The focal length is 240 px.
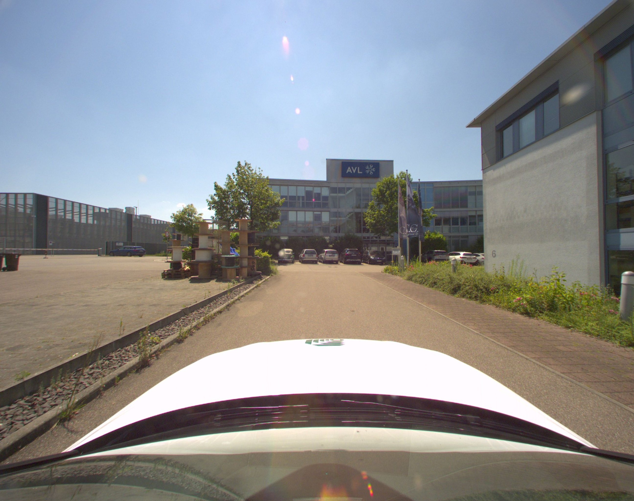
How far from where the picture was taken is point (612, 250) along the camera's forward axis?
8.09 m

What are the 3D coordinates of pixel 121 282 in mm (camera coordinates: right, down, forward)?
(-7983, 1316, 9460)

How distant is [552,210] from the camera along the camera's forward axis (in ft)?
31.8

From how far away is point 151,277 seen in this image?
36.6ft

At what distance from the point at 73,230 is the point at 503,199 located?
5890cm

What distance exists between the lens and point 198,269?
11212mm

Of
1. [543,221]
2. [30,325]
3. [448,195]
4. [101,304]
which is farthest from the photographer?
[448,195]

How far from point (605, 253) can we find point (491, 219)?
18.2 ft

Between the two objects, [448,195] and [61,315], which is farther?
[448,195]

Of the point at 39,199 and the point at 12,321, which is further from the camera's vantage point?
the point at 39,199

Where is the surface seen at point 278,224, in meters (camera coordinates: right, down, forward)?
(-4.98, -2.84, 27.59)

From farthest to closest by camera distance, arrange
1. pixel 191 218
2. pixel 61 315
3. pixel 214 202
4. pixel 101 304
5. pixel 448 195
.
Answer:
pixel 448 195, pixel 191 218, pixel 214 202, pixel 101 304, pixel 61 315

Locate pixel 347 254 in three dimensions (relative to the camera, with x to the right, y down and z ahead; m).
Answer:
(2.69, 0.52, 24.73)

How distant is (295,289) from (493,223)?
11573mm

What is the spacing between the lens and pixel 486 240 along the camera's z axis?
13.6 metres

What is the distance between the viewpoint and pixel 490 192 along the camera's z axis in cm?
1329

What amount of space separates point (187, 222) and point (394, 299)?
2983 cm

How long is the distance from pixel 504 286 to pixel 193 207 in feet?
108

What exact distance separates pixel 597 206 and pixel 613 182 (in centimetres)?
100

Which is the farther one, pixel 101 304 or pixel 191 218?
pixel 191 218

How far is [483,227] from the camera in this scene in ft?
44.9

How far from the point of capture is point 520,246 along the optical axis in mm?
11309

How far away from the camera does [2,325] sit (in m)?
4.19
